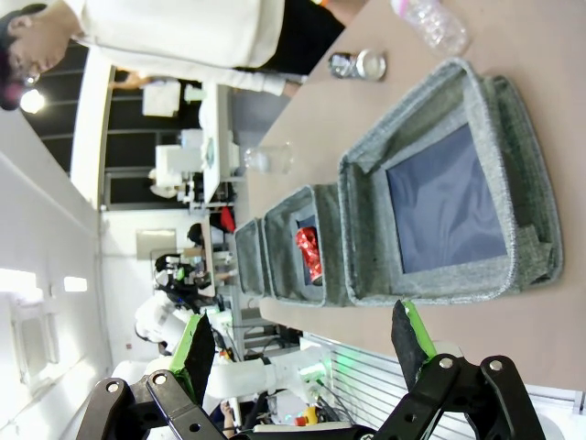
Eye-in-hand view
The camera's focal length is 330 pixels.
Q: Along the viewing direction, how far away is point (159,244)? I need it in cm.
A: Approximately 545.9 cm.
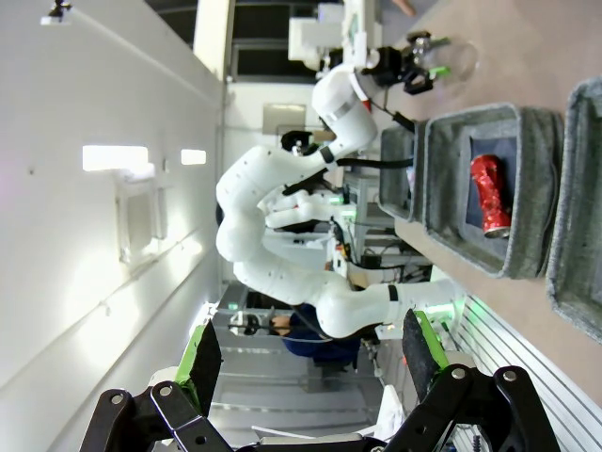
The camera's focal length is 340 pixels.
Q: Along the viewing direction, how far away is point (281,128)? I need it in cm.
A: Approximately 578.8 cm.
